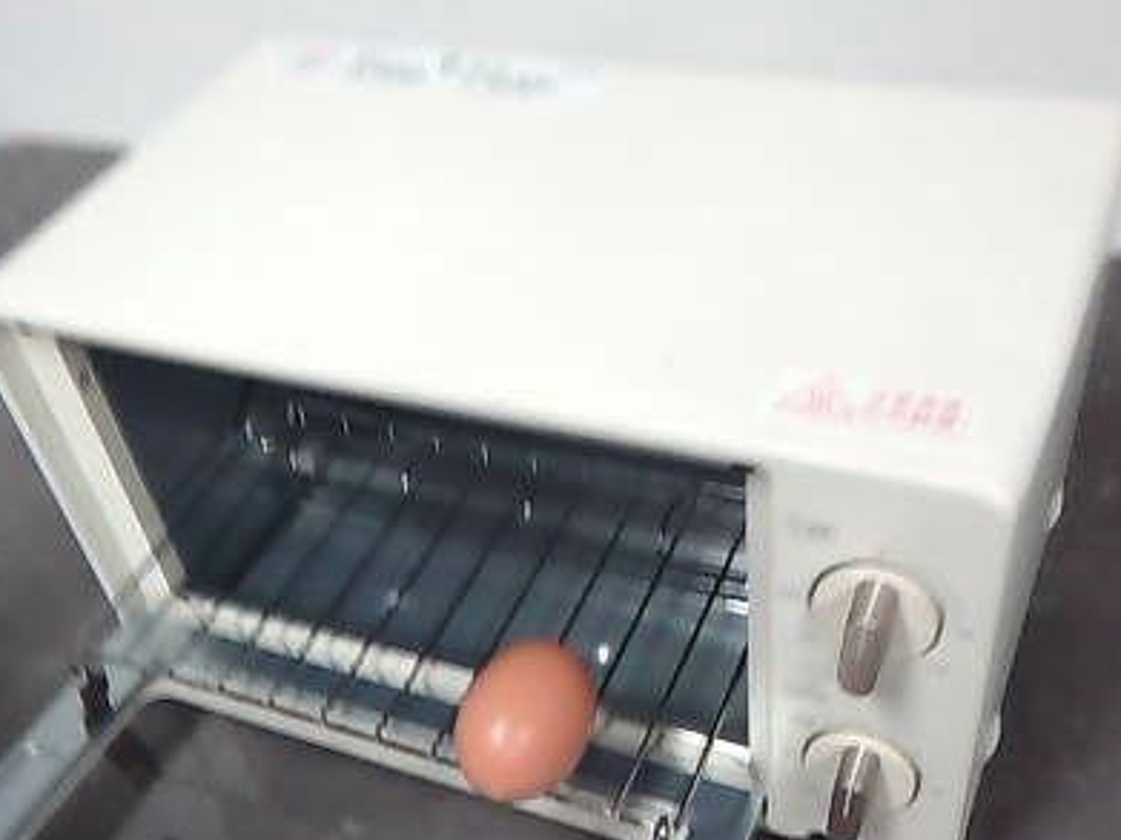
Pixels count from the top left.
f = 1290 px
**Question:** What width must the gripper clear to close on the egg at pixel (528, 709)? A rough figure will do. Say it as you would aloud.
**Answer:** Forty-four millimetres.

**Question:** Roughly how far is the egg at pixel (528, 709) from the toaster oven at pixel (431, 359) in the actual scene? A rough figure will do. Say it as you would aloud.
**Answer:** One hundred twenty-two millimetres.

